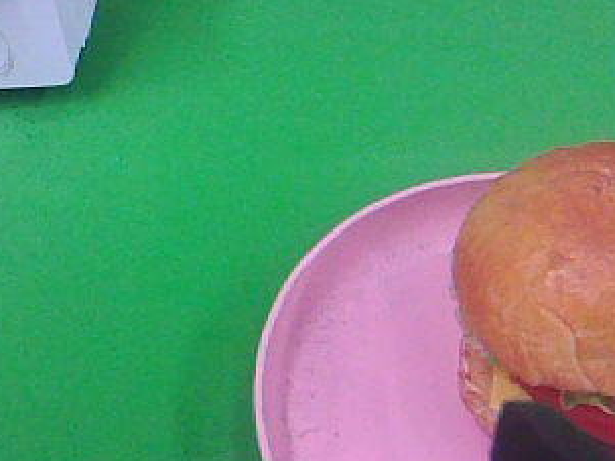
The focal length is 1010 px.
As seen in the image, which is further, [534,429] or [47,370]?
[47,370]

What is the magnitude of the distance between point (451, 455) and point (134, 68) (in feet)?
0.948

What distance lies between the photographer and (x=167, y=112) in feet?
1.750

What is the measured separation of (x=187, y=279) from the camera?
1.508 feet

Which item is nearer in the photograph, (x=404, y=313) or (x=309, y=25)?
(x=404, y=313)

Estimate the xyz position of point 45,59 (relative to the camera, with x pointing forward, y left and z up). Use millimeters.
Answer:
(510, 134, 88)

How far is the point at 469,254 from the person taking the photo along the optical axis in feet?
1.156

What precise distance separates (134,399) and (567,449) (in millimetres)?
324

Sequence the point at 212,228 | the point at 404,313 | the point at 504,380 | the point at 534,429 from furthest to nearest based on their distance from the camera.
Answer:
the point at 212,228 > the point at 404,313 > the point at 504,380 > the point at 534,429

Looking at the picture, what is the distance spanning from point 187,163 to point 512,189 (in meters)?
0.203

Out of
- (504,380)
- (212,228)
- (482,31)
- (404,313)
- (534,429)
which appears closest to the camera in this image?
(534,429)

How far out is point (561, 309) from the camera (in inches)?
12.70

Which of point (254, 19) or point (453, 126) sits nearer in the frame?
point (453, 126)

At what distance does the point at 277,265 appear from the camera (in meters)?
0.460

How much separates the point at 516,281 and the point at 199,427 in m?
0.149

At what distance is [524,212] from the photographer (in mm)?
341

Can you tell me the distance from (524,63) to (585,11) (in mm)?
52

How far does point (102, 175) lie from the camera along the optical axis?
507 mm

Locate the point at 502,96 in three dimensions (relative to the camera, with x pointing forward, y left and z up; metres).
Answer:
(0.516, -0.096, 0.067)

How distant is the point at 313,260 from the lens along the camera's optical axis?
407 millimetres

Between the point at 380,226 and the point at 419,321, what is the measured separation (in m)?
0.043

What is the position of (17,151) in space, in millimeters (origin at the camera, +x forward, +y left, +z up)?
(526, 154, 42)

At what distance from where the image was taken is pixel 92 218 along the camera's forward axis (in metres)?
0.490
